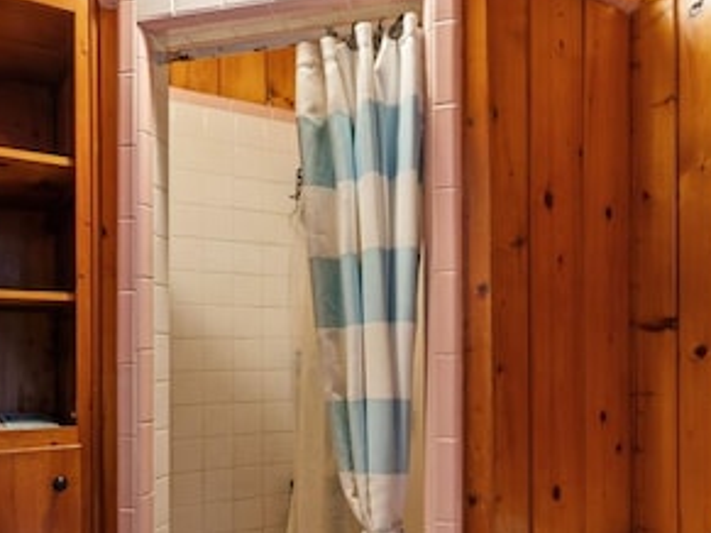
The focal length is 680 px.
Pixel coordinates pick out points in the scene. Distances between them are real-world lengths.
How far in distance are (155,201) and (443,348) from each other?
26.9 inches

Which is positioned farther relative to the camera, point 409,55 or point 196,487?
point 196,487

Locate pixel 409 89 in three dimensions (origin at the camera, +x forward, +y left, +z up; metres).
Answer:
(1.36, -0.09, 0.32)

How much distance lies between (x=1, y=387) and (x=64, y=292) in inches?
11.4

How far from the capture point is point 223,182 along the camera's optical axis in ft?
7.29

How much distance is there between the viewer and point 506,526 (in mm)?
1286

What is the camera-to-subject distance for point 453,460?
1.27 m

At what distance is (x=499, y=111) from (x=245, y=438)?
51.2 inches

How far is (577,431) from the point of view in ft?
4.70

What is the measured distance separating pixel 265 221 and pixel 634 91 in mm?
1133

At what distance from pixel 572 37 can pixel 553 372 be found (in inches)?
26.8

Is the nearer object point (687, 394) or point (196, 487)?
point (687, 394)

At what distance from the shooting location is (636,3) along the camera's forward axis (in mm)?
1644

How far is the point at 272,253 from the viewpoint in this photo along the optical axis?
229 cm

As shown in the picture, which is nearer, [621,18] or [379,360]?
[379,360]

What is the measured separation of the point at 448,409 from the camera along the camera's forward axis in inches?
50.5

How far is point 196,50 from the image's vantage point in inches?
60.8

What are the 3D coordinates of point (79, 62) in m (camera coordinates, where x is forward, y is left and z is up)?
(1.48, 0.60, 0.43)

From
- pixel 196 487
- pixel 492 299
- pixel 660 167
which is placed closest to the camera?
pixel 492 299

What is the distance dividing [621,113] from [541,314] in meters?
0.51

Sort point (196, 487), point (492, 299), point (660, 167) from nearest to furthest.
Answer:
point (492, 299) → point (660, 167) → point (196, 487)

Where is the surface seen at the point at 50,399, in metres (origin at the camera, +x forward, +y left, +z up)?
(1.58, 0.76, -0.33)

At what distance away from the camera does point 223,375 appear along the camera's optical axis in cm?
214
